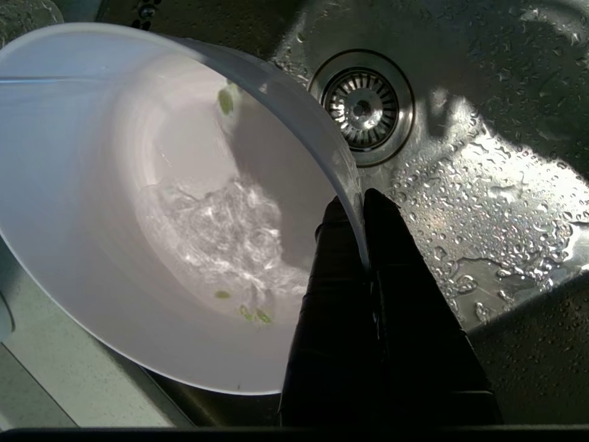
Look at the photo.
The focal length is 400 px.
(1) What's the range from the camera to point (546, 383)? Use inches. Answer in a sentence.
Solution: Point (546, 383) is at a depth of 13.9 in.
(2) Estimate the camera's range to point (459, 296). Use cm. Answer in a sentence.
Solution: Along the camera's viewing axis, point (459, 296) is 41.5 cm out.
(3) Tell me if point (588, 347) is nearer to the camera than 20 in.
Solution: yes
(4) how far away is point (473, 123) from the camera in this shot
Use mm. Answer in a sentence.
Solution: From where the picture was taken, point (473, 123) is about 346 mm away.
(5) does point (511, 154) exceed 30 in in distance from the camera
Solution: no
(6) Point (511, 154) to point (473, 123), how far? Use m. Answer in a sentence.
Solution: The real-world distance between point (511, 154) and point (473, 123) is approximately 0.044 m.
